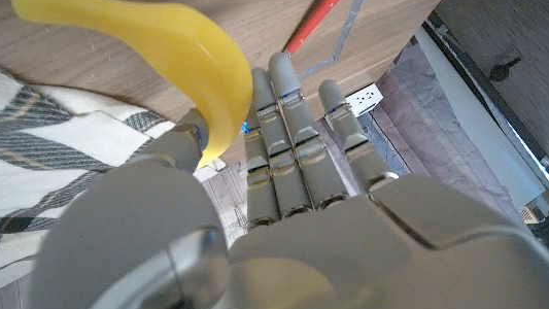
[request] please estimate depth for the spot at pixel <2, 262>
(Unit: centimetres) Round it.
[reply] Depth: 36 cm.
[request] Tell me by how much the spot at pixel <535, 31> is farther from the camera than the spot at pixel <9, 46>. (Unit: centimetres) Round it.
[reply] That's about 104 cm.
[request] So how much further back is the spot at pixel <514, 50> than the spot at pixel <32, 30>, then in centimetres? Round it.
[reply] Roughly 114 cm farther from the camera.
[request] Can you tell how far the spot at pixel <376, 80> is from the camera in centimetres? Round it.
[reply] 67 cm or so.
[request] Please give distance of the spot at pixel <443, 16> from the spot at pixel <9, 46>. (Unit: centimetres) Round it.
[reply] It's about 196 cm.
